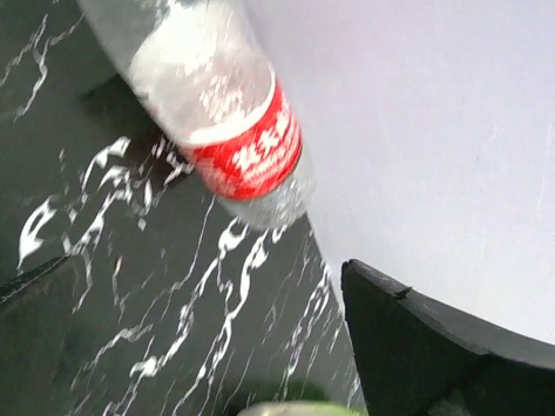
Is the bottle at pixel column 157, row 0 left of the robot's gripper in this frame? yep
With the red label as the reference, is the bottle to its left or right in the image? left
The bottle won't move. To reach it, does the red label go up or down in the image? up
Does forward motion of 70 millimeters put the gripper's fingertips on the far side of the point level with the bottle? nope
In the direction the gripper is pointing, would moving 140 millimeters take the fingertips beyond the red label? yep
